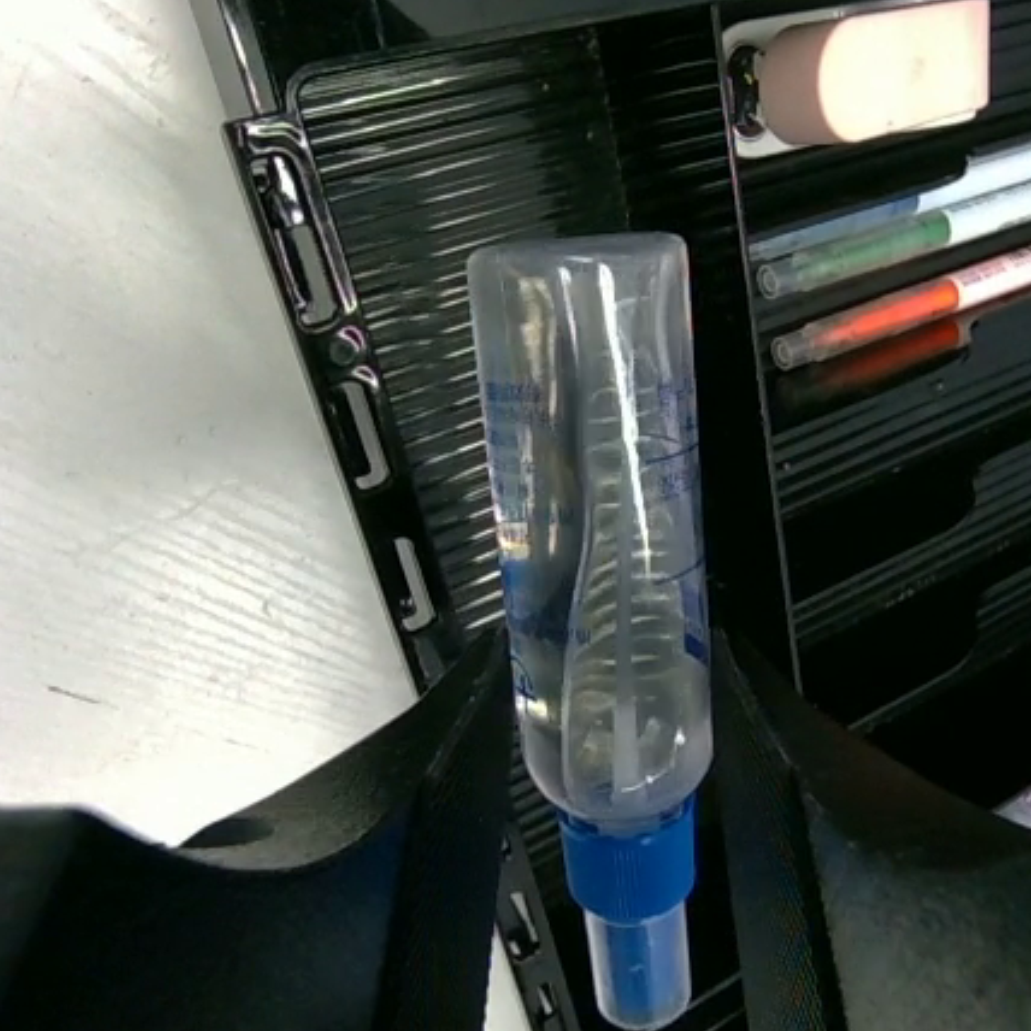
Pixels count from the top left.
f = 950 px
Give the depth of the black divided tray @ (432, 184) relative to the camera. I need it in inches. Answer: About 7.2 inches from the camera.
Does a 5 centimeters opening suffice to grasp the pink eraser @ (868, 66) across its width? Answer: Yes.
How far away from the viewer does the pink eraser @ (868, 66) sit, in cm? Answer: The depth is 17.6 centimeters.
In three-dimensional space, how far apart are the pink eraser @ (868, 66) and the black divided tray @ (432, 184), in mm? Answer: About 85 millimeters.
